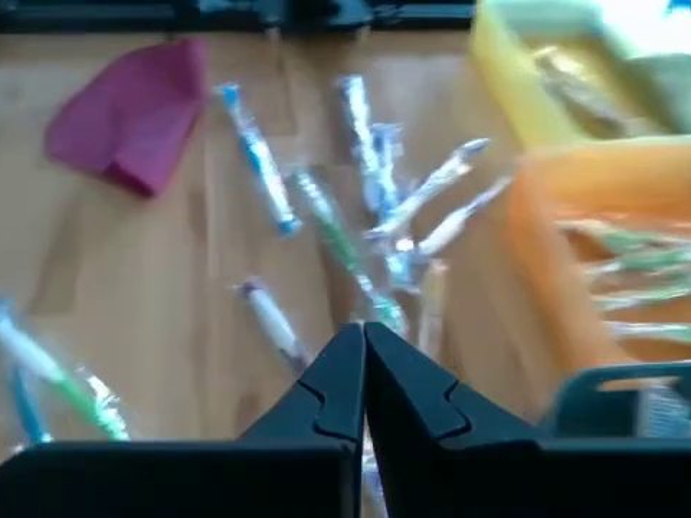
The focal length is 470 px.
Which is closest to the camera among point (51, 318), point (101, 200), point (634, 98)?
point (51, 318)

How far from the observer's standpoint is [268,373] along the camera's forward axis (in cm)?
31.0

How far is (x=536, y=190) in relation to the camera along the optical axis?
353 mm

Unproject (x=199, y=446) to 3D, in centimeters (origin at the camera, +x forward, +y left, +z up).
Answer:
(3.4, 1.1, -1.4)

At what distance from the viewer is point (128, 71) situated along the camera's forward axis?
1.471ft

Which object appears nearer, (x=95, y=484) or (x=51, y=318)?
(x=95, y=484)

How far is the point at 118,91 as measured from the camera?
0.43 metres

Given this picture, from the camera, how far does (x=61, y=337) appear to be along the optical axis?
0.998ft

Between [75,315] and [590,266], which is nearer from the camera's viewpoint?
[75,315]

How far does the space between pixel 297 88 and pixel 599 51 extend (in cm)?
38.1

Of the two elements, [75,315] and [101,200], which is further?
[101,200]

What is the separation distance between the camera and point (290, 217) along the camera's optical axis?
377 mm

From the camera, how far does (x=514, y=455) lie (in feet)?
0.13

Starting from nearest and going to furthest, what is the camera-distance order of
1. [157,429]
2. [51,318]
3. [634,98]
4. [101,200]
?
[157,429], [51,318], [101,200], [634,98]

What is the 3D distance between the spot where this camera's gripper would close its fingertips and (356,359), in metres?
0.03

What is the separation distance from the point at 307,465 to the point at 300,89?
491 millimetres

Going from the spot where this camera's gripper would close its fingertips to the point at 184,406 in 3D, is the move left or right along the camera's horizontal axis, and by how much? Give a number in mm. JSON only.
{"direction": "left", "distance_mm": 108}

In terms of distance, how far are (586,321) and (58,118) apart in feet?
1.51

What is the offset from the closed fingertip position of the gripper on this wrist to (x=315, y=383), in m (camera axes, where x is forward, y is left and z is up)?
(-0.036, 0.010, -0.001)

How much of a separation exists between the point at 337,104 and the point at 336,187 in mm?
115

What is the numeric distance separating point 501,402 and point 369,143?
247mm

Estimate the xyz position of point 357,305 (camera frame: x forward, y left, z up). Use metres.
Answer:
(0.344, -0.009, -0.034)

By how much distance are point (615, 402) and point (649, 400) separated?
1.7 centimetres

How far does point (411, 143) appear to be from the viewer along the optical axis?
45.7 centimetres

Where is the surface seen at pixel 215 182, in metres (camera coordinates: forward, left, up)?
(0.399, 0.113, 0.067)

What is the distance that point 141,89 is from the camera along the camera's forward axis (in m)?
0.43

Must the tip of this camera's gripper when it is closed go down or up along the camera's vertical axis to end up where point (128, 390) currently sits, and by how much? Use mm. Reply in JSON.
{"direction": "down", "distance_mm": 66}
